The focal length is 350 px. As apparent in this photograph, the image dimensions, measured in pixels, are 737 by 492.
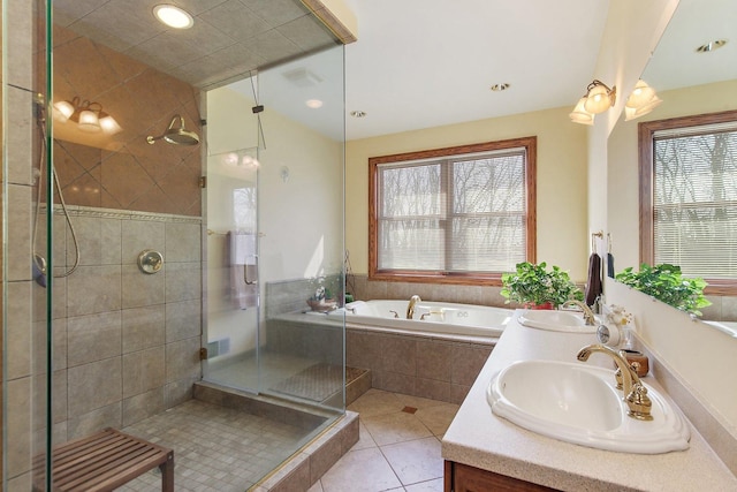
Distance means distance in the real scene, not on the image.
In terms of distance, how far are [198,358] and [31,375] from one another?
191cm

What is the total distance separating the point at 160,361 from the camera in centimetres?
243

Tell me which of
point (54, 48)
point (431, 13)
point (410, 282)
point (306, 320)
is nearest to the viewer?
point (54, 48)

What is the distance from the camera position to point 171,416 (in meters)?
2.29

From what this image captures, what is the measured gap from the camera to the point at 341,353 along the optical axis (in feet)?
8.09

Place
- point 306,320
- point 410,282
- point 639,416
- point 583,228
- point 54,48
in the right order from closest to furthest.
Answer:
point 639,416 → point 54,48 → point 306,320 → point 583,228 → point 410,282

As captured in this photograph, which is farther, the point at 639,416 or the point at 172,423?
the point at 172,423

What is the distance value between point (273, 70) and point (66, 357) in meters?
2.23

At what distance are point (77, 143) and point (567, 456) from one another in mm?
2625

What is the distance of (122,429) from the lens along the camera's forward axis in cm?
200

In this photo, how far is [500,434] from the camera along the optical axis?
2.60 ft

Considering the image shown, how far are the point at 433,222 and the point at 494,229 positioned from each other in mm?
684

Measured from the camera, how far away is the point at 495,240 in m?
3.77

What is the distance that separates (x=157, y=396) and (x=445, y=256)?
300 cm

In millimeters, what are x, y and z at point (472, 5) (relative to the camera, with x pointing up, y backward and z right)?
(1395, -2006, 604)

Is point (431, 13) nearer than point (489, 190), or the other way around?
point (431, 13)

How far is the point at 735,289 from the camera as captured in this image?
0.73 metres

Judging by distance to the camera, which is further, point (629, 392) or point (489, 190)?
point (489, 190)

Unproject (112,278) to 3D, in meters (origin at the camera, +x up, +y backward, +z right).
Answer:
(-0.20, -2.16, -1.60)

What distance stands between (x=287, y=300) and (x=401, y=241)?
78.4 inches

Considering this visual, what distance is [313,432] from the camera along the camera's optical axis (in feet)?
6.44

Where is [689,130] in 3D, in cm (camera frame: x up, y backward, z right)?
(29, -86, 80)

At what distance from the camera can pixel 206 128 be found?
8.84ft
